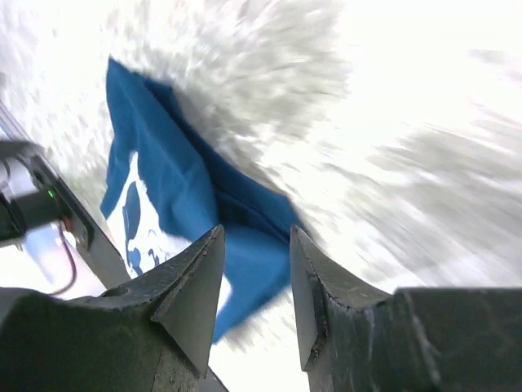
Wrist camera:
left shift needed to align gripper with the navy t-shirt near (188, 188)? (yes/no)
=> Yes.
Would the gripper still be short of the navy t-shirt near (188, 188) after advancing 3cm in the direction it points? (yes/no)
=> Yes.
